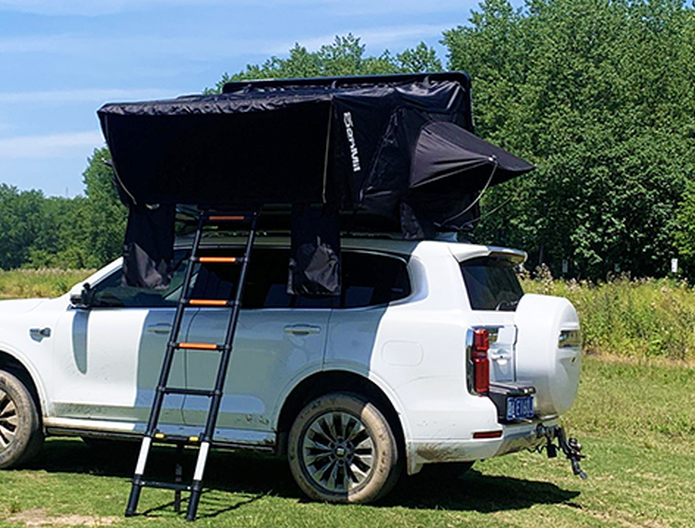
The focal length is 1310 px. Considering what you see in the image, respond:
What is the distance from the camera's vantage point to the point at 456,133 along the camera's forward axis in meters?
10.3

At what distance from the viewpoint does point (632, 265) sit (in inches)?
2617

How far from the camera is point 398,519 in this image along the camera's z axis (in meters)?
8.84

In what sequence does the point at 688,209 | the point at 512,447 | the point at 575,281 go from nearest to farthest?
the point at 512,447
the point at 575,281
the point at 688,209

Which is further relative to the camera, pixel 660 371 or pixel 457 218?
pixel 660 371

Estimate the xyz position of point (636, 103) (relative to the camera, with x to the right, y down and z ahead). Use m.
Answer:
(15.21, -8.45, 69.45)

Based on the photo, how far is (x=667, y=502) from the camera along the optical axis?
1006 centimetres

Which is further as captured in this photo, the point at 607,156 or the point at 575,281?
the point at 607,156

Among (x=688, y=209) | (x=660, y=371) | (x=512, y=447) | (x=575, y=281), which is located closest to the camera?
(x=512, y=447)

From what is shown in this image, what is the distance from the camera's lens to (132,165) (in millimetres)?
9807

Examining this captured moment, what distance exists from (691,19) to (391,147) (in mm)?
72196

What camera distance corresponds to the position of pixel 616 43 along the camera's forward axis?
2759 inches

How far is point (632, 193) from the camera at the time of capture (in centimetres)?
6435

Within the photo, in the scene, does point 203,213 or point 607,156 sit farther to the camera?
point 607,156

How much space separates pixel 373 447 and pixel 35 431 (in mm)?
2857

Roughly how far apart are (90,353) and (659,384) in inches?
460

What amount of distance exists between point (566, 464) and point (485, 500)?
2177mm

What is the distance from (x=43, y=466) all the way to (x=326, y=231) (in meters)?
3.28

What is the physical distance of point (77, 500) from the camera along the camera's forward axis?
9174 millimetres

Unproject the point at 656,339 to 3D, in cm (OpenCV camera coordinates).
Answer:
(541, 131, 2341)

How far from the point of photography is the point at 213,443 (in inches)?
373

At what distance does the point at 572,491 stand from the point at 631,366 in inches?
473

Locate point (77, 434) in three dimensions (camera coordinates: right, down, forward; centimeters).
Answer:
(-212, 133, 1023)
